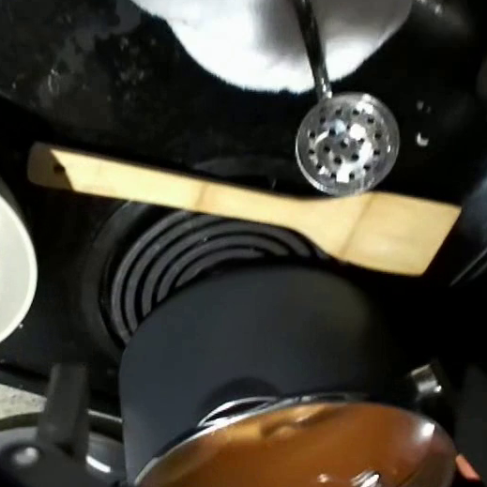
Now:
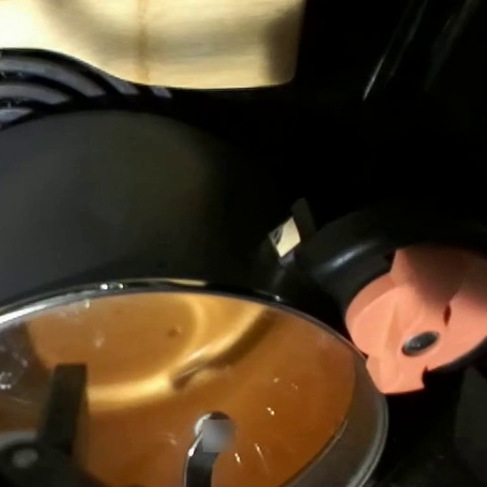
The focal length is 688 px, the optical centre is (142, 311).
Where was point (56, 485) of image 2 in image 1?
on the gripper
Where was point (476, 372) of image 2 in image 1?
on the gripper
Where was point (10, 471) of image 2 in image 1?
on the gripper
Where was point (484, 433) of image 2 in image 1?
on the gripper
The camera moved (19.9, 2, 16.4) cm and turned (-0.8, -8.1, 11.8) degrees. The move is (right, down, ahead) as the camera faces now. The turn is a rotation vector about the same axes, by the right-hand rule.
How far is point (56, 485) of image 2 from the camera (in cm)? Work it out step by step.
In image 1: it moves with the camera, so can't triangulate
Depth by eye ≈ 10.7 cm
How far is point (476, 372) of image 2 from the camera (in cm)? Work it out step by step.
In image 1: it moves with the camera, so can't triangulate
Depth by eye ≈ 15.1 cm
